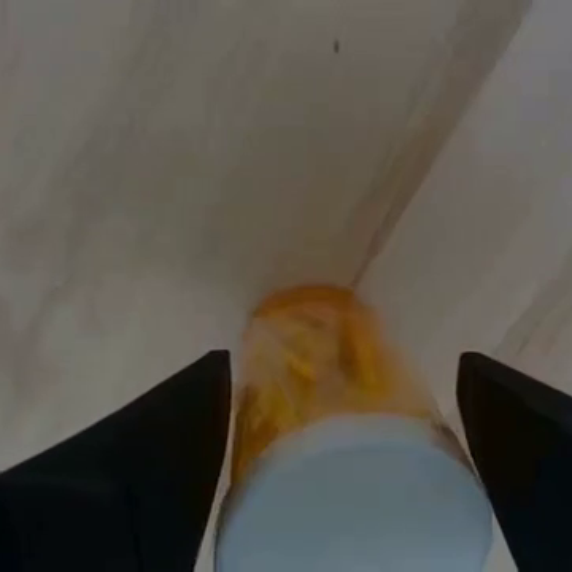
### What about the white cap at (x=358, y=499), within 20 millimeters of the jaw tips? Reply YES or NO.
NO

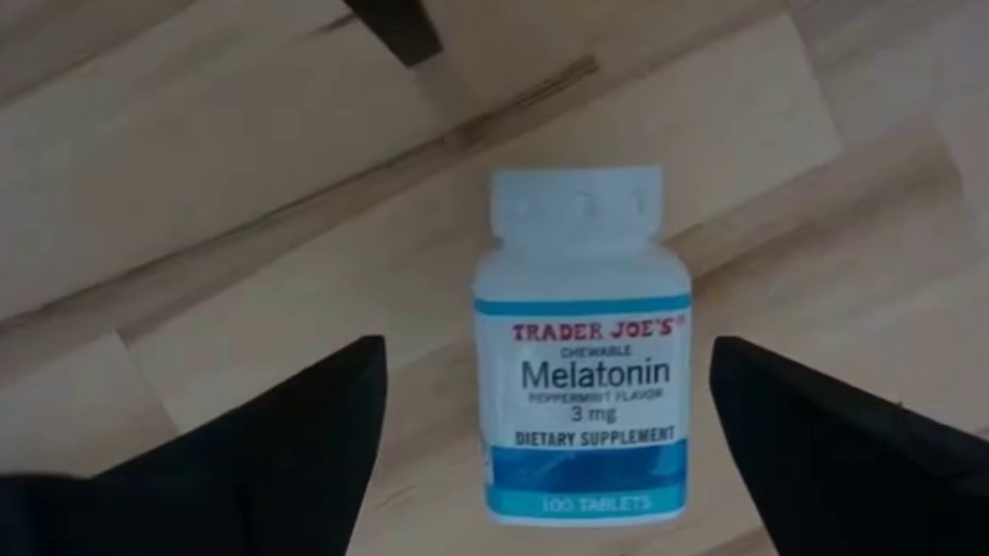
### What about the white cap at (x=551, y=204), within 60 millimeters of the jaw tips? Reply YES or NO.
YES

